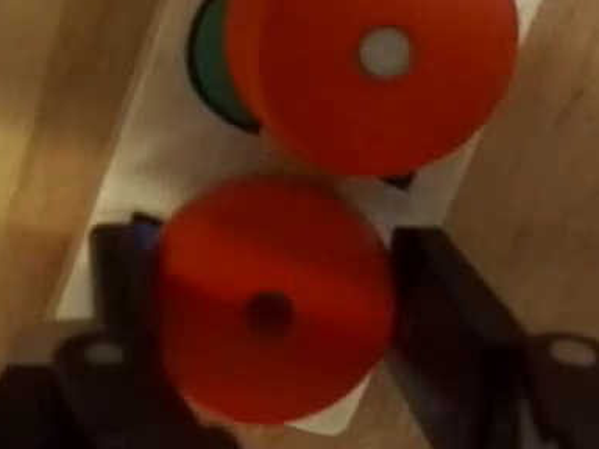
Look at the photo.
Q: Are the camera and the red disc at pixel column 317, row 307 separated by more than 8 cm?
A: yes
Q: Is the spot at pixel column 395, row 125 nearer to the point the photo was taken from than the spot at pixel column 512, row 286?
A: yes
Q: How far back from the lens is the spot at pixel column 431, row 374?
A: approx. 15.7 cm
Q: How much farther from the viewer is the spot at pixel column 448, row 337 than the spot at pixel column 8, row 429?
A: approx. 3.3 cm
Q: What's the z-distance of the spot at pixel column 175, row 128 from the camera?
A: approx. 18.2 cm
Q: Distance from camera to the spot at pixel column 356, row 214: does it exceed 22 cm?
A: no
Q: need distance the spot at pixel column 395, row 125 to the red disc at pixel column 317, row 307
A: approx. 2.8 cm
